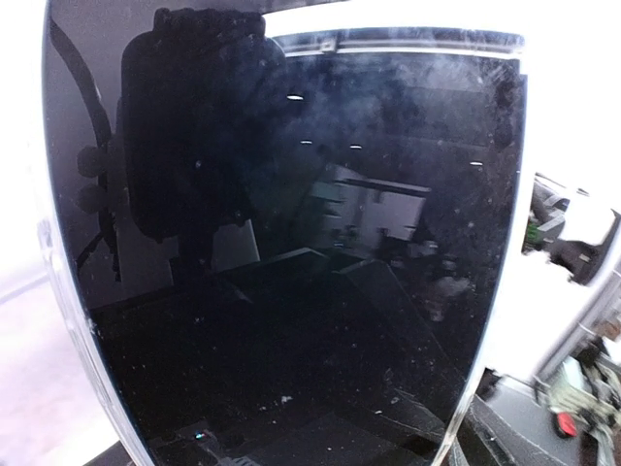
Query: For this image, is the camera closer to the spot at <32, 276> or not, when compared with the spot at <518, 358>?
1) No
2) Yes
Result: 2
Query: For this image, is the camera closer to the spot at <511, 423> or not, when compared with the spot at <23, 137>?
1) No
2) Yes
Result: 1
Query: Would you say the spot at <531, 421> lies more than 30 centimetres from where the camera is?
1) Yes
2) No
Result: 1
Query: Work out how far the spot at <583, 322> is from the camera's viewpoint.
1) 59.6 centimetres
2) 179.0 centimetres
3) 86.0 centimetres
4) 124.0 centimetres
Result: 1
Query: Say the depth of the spot at <528, 351>.
1) 111.0 centimetres
2) 181.3 centimetres
3) 68.0 centimetres
4) 41.7 centimetres
Result: 3
Query: What is the distance between the spot at <32, 276> and the spot at <528, 351>, measured point to point?
1) 69.3 centimetres
2) 172.0 centimetres
3) 44.0 centimetres
4) 109.2 centimetres
Result: 4
